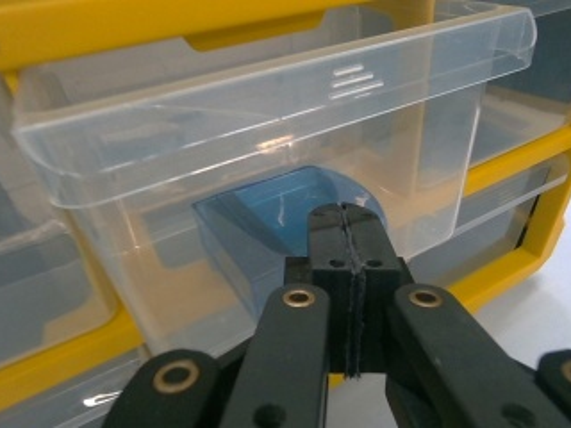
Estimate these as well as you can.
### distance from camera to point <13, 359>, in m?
0.123 m

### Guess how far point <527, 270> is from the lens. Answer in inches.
10.2 in

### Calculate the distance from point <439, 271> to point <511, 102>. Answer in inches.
4.1 in

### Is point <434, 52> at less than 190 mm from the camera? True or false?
True

